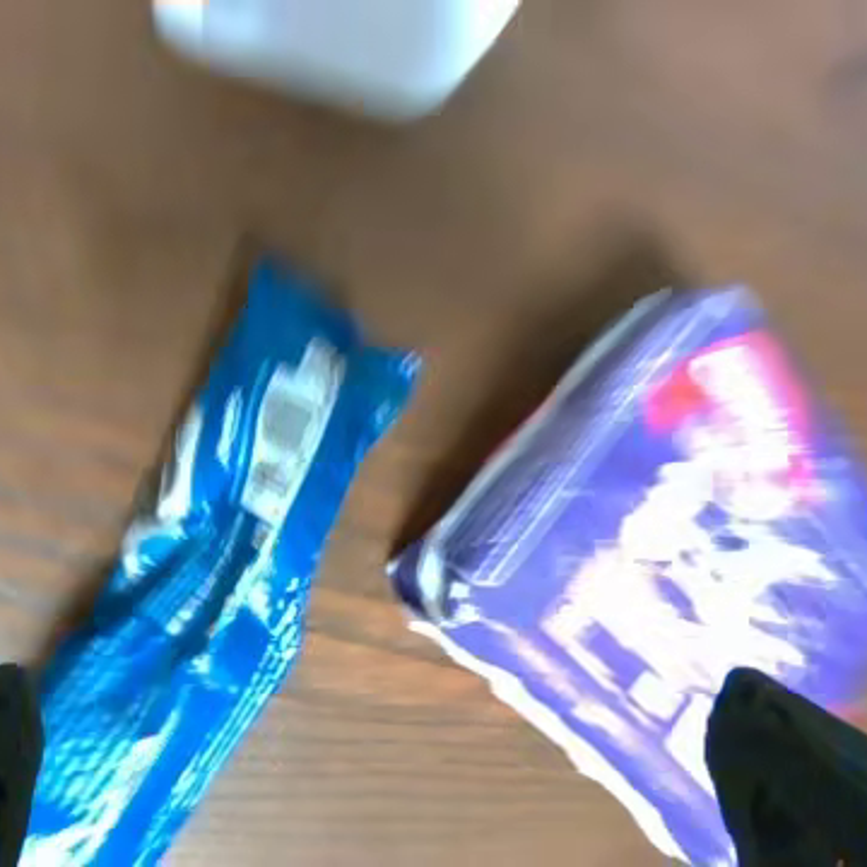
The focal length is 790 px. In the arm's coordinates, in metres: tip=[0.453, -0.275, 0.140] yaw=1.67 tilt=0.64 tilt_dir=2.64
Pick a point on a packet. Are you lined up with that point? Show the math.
Packet: pixel (234, 555)
Spot straight below the gripper: (192, 591)
Error right in the picture: about 0.010 m
Error up in the picture: about 0.009 m
Picture right, in the arm's axes = (cos(yaw), sin(yaw)) = (cos(1.67), sin(1.67)) = (-0.099, 0.995)
Picture up, in the arm's axes = (-sin(yaw), cos(yaw)) = (-0.995, -0.099)
Move = error right * picture right + error up * picture up = 0.010 * (-0.099, 0.995) + 0.009 * (-0.995, -0.099) = (-0.010, 0.009) m
Goal = tip + move = (0.453, -0.275) + (-0.010, 0.009) = (0.443, -0.266) m
Distance to move = sqrt((-0.010)^2 + 0.009^2) = 0.013 m
Lined up (within 0.02 m)? 0.013 < 0.02, so yes
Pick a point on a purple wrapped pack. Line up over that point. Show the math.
Purple wrapped pack: pixel (680, 555)
Spot straight below the gripper: (192, 591)
Error right in the picture: about 0.128 m
Error up in the picture: about 0.009 m
Picture right, in the arm's axes = (cos(yaw), sin(yaw)) = (cos(1.67), sin(1.67)) = (-0.099, 0.995)
Picture up, in the arm's axes = (-sin(yaw), cos(yaw)) = (-0.995, -0.099)
Move = error right * picture right + error up * picture up = 0.128 * (-0.099, 0.995) + 0.009 * (-0.995, -0.099) = (-0.022, 0.126) m
Goal = tip + move = (0.453, -0.275) + (-0.022, 0.126) = (0.431, -0.149) m
Distance to move = sqrt((-0.022)^2 + 0.126^2) = 0.128 m
Already lined up (within 0.02 m)? 0.128 >= 0.02, so no
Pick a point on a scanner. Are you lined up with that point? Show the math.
Scanner: pixel (343, 37)
Spot straight below the gripper: (192, 591)
Error right in the picture: about 0.034 m
Error up in the picture: about 0.145 m
Picture right, in the arm's axes = (cos(yaw), sin(yaw)) = (cos(1.67), sin(1.67)) = (-0.099, 0.995)
Picture up, in the arm's axes = (-sin(yaw), cos(yaw)) = (-0.995, -0.099)
Move = error right * picture right + error up * picture up = 0.034 * (-0.099, 0.995) + 0.145 * (-0.995, -0.099) = (-0.148, 0.019) m
Goal = tip + move = (0.453, -0.275) + (-0.148, 0.019) = (0.305, -0.256) m
Distance to move = sqrt((-0.148)^2 + 0.019^2) = 0.149 m
Lined up (within 0.02 m)? 0.149 >= 0.02, so no
